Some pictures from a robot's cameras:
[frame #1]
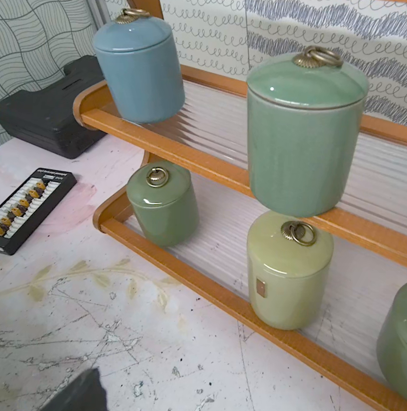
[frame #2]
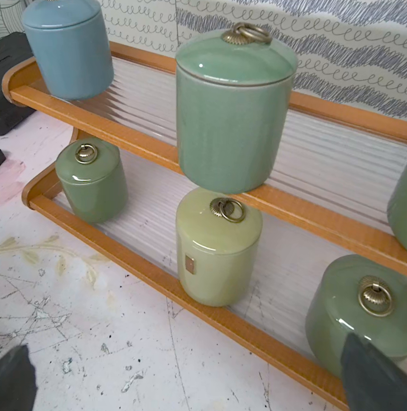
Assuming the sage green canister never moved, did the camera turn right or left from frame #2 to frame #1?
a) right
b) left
b
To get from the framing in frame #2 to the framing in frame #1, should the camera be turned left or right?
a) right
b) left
b
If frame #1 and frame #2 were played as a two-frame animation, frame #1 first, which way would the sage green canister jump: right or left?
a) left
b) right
a
